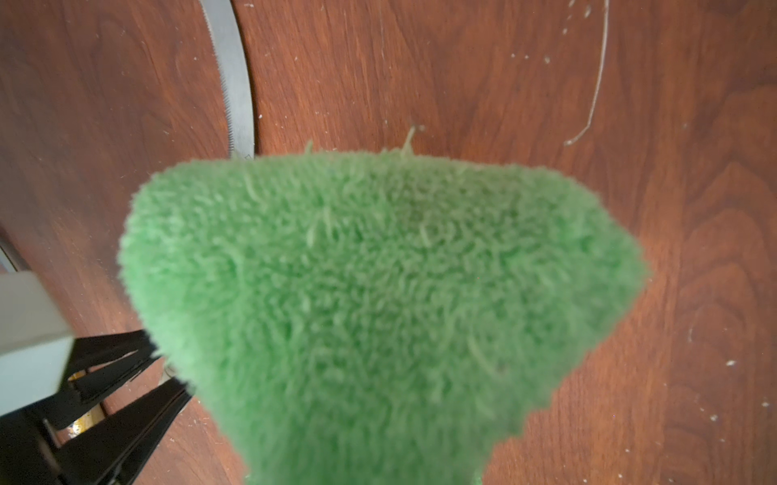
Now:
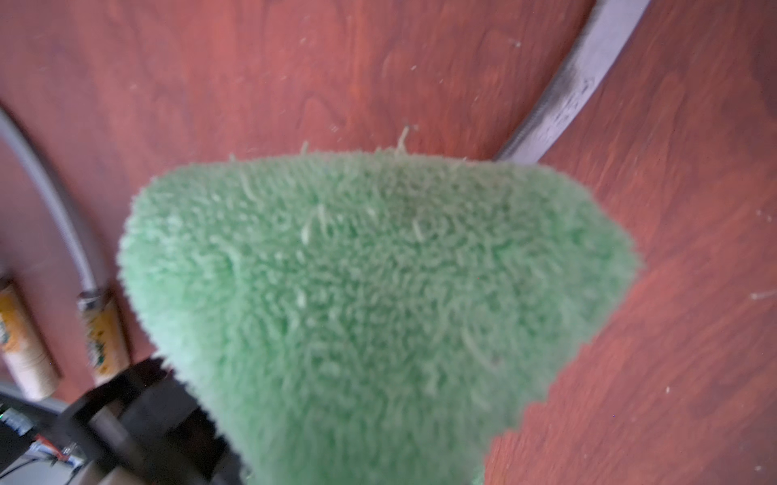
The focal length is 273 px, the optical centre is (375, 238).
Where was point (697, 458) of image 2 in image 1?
[658, 372]
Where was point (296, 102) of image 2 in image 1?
[133, 121]
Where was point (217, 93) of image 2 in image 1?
[86, 138]
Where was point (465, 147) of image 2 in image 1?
[255, 102]
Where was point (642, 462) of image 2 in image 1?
[601, 398]
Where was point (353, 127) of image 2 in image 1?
[175, 122]
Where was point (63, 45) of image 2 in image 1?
out of view
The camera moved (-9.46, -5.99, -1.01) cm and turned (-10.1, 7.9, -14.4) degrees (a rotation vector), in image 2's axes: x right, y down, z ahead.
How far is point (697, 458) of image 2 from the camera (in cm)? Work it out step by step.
In image 1: (658, 372)
Lens distortion: small, but non-square pixels can throw off triangulation
Depth by eye ≈ 16.2 cm
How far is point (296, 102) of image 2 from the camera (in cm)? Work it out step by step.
In image 1: (133, 121)
Lens distortion: small, but non-square pixels can throw off triangulation
Depth by eye ≈ 12.9 cm
